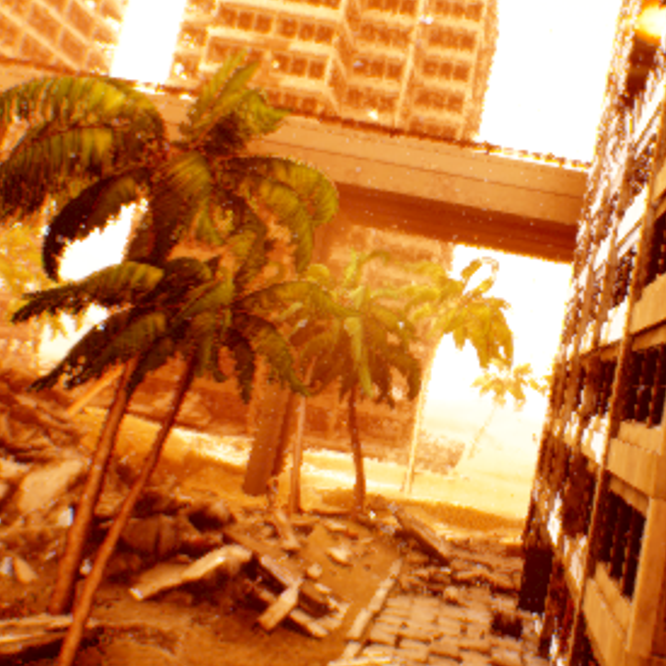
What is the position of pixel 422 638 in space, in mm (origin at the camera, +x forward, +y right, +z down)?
(21148, 2595, 8172)

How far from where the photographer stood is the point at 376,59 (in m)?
65.5

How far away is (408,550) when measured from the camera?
29.8m

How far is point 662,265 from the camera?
14.8 m

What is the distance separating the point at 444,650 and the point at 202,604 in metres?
6.25

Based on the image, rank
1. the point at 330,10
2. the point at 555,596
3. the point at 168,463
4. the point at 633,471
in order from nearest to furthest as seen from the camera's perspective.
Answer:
the point at 633,471 → the point at 555,596 → the point at 168,463 → the point at 330,10

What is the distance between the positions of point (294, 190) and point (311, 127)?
1057 inches

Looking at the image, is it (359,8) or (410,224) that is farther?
(359,8)

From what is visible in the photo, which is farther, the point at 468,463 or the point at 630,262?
the point at 468,463

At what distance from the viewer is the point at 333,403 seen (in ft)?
210

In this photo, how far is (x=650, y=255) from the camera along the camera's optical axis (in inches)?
640

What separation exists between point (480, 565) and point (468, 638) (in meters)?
9.85

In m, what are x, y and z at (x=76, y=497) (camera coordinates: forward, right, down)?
(24.76, -7.18, 4.75)

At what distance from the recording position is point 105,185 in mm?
16528

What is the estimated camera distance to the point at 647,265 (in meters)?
16.3

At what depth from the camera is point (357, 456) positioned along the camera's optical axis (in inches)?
1416

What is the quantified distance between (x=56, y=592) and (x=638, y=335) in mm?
13571

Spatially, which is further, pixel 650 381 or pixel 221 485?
pixel 221 485

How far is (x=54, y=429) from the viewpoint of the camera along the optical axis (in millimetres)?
33892

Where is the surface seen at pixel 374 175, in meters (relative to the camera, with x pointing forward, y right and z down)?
(41.62, 2.52, -8.54)

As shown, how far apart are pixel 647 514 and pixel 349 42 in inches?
2335

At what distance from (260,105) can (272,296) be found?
11.7ft

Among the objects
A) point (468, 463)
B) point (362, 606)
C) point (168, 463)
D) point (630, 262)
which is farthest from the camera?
point (468, 463)
